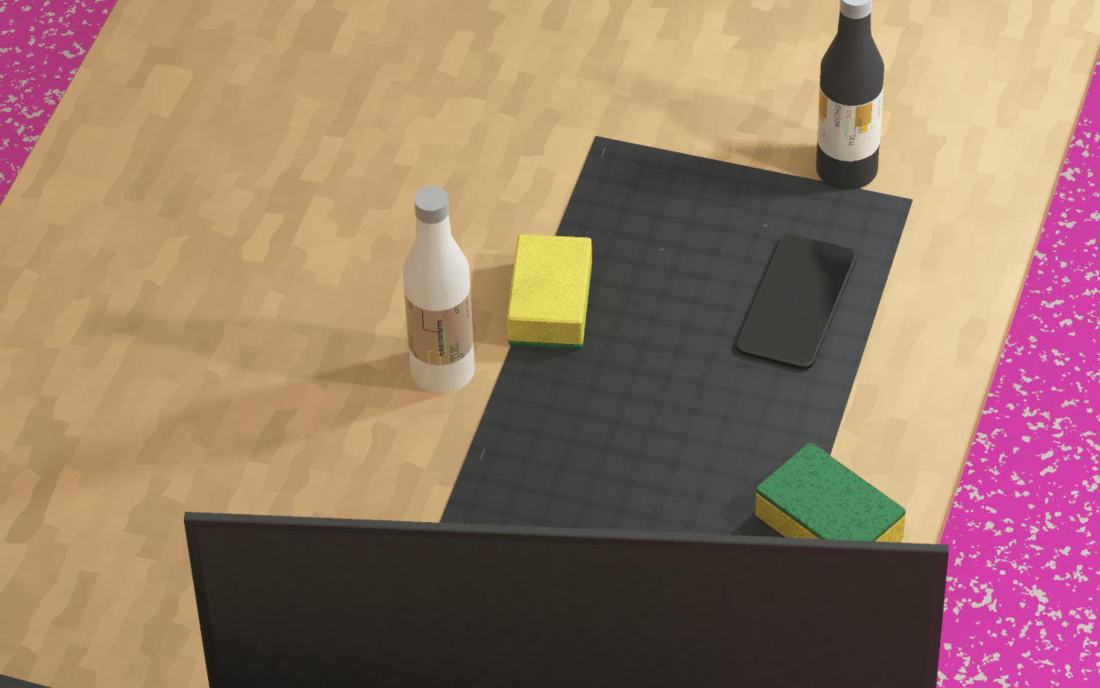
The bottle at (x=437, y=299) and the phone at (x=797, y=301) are 1.2 ft apart.
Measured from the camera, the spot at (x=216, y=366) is 11.6 ft away.
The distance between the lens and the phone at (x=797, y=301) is 11.7 ft.
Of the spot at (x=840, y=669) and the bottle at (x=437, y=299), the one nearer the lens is the spot at (x=840, y=669).
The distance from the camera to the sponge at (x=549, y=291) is 11.6 ft.
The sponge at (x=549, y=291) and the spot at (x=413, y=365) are 0.5 ft apart.
